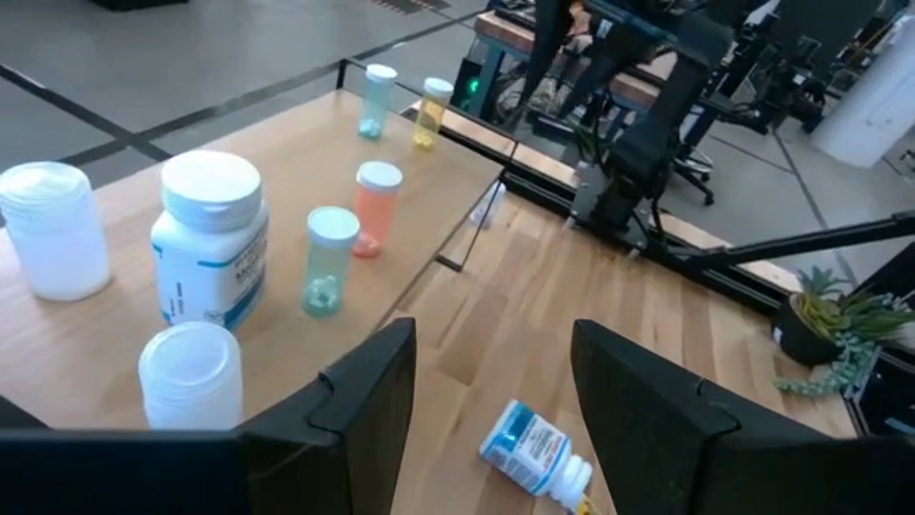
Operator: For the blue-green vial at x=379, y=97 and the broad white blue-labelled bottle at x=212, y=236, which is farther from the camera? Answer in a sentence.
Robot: Between the broad white blue-labelled bottle at x=212, y=236 and the blue-green vial at x=379, y=97, the one that lies farther from the camera is the blue-green vial.
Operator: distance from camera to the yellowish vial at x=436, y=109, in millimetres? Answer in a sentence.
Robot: From the lens, the yellowish vial at x=436, y=109 is about 429 millimetres away.
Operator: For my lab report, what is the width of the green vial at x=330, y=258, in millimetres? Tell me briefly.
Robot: Measured across, the green vial at x=330, y=258 comes to 21 millimetres.
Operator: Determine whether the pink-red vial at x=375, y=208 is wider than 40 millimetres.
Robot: no
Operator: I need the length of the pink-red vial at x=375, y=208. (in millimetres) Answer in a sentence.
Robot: The length of the pink-red vial at x=375, y=208 is about 64 millimetres.
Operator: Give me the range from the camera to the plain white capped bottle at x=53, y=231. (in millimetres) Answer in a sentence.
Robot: The plain white capped bottle at x=53, y=231 has a depth from the camera of 197 millimetres.
